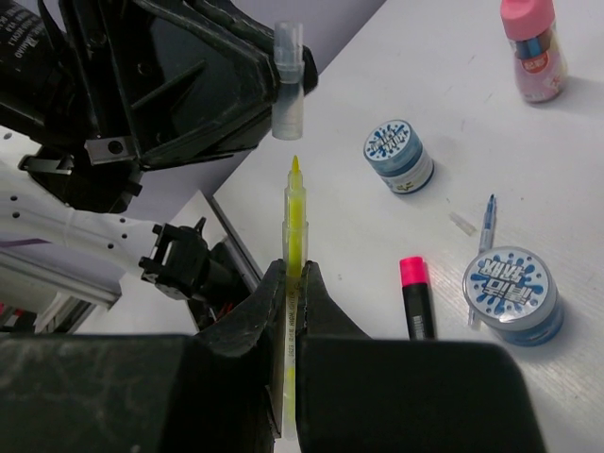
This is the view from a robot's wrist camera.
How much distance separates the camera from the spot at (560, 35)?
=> The spot at (560, 35) sits about 17.7 in away.
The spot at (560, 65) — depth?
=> About 15.1 in.
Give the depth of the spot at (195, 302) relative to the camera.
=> Depth: 24.1 in.
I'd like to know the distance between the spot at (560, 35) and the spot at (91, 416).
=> Around 23.0 in.
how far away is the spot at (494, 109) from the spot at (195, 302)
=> Roughly 20.5 in in a straight line.
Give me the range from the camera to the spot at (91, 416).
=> It's 1.2 in away.
